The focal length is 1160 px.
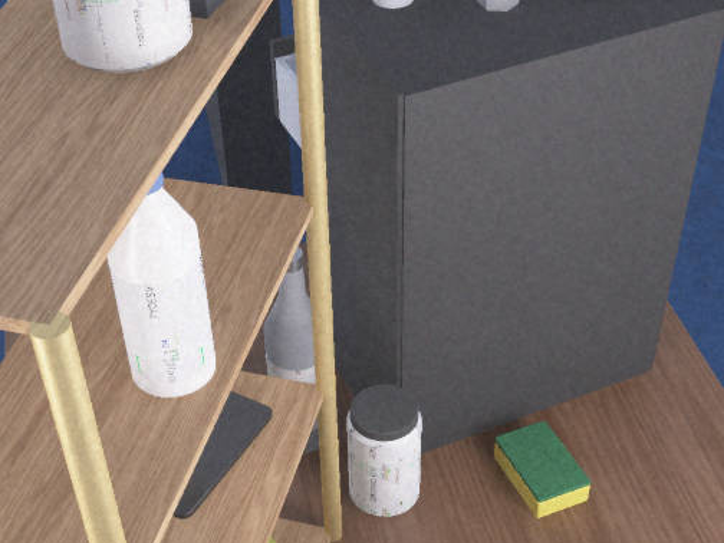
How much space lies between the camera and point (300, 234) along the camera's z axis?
103.0 centimetres

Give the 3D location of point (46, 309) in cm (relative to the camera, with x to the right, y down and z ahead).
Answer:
(-16.0, 1.9, 58.3)

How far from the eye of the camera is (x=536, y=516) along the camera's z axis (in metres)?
1.399

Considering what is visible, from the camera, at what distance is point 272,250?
3.301 feet

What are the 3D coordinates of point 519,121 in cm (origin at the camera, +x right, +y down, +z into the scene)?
(16.1, -15.4, 121.1)

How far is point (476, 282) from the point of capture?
1.330 metres

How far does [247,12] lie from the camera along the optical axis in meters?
0.820

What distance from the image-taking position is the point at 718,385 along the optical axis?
1.567 metres

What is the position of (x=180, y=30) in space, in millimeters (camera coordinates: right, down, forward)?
(-119, -158, 763)

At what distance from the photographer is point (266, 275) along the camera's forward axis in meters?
0.981

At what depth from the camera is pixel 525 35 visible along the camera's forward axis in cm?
121.1

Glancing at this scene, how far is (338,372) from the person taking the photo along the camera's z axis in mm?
1595
